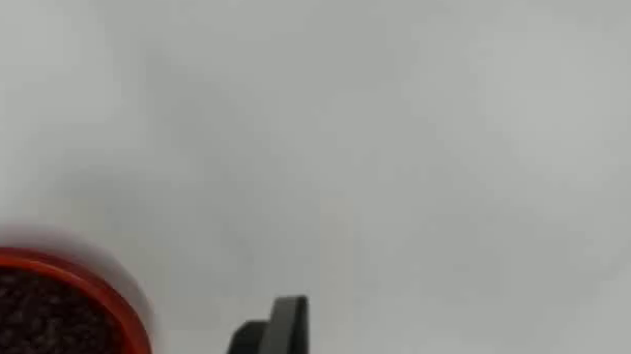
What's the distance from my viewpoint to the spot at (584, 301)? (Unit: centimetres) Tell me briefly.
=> Roughly 55.3 centimeters.
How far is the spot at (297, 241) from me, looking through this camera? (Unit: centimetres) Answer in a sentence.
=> I'd estimate 51.6 centimeters.
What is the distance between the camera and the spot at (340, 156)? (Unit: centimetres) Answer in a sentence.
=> It's about 49.3 centimeters away.
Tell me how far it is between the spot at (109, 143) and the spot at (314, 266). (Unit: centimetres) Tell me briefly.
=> Close to 15.6 centimeters.
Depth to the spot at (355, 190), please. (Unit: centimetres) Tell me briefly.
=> Close to 50.4 centimeters.
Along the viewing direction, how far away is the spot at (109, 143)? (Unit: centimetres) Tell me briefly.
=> About 48.1 centimeters from the camera.
